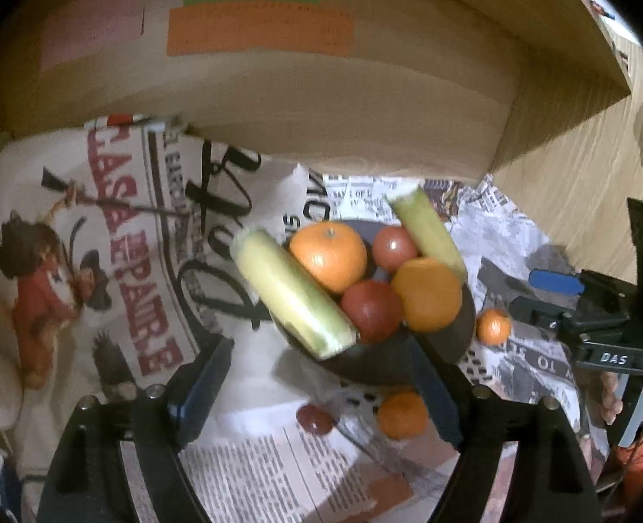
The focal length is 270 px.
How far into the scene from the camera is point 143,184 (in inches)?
6.73

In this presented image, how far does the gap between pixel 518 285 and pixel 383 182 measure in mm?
243

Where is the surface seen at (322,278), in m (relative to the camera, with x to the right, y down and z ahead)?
(0.001, 0.013, 0.201)

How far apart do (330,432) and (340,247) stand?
5.39 inches

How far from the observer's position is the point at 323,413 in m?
0.154

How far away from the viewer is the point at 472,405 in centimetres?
6.5

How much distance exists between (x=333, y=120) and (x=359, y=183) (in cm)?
10.1

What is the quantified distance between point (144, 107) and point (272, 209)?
0.201 metres

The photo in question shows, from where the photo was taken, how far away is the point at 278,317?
7.04 inches

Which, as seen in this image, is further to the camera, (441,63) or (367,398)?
(441,63)

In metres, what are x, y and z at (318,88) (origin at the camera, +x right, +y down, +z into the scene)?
(-0.003, -0.205, 0.268)

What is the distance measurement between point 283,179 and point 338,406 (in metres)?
0.239

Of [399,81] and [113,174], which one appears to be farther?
[399,81]

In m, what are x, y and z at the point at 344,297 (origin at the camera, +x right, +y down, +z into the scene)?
(0.017, 0.025, 0.189)

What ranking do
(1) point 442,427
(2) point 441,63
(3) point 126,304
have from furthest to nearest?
(2) point 441,63
(3) point 126,304
(1) point 442,427

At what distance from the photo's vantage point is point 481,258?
31.0 cm

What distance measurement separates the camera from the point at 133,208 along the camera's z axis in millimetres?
177

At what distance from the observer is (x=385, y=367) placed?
0.600ft

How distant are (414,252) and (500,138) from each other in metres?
0.349

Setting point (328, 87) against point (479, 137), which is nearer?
point (328, 87)

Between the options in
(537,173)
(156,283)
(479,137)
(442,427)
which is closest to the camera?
(442,427)

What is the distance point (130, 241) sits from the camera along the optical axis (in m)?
0.184

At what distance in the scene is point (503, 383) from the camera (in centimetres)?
18.1
